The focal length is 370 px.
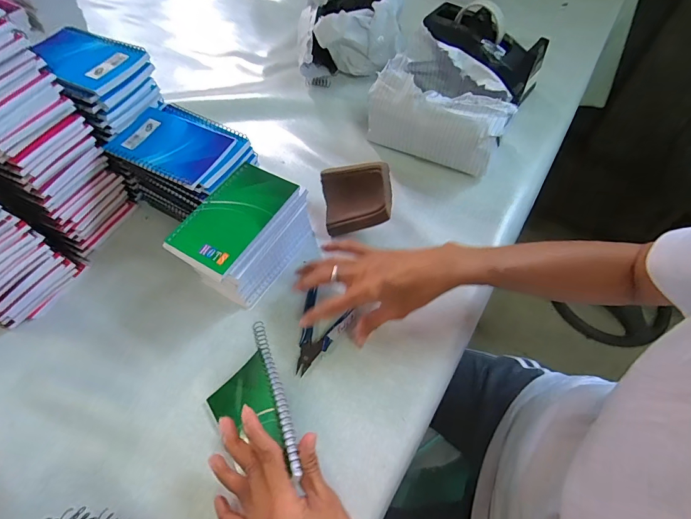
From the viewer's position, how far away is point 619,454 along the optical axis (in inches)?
10.67

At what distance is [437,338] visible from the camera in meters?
0.410

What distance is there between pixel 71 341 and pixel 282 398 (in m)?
0.268

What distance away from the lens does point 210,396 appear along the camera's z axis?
0.385 meters

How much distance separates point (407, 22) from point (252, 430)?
2.997 ft

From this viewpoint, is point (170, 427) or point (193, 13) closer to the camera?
point (170, 427)

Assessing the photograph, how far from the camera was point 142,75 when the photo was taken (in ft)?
1.431

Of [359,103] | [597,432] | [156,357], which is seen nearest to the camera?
[597,432]

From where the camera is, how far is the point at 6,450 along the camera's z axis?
1.192ft

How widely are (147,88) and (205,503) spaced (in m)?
0.457

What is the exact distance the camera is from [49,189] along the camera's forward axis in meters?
0.406

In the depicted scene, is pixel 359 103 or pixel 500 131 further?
pixel 359 103

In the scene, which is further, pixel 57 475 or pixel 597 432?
pixel 57 475

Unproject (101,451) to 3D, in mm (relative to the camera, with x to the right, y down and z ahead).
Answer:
(-233, 184, 360)

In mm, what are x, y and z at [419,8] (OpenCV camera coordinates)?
(171, -575, 831)

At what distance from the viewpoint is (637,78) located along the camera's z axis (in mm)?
1182

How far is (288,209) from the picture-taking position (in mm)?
406

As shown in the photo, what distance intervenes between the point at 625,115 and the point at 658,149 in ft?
0.920

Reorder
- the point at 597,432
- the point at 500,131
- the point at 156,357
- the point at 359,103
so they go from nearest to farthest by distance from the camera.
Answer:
1. the point at 597,432
2. the point at 156,357
3. the point at 500,131
4. the point at 359,103

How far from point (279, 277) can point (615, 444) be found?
36.0 cm

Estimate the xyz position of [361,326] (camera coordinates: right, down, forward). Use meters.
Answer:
(0.017, 0.070, 0.389)

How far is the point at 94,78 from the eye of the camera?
0.406m

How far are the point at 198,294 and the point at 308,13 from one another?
53.4 cm
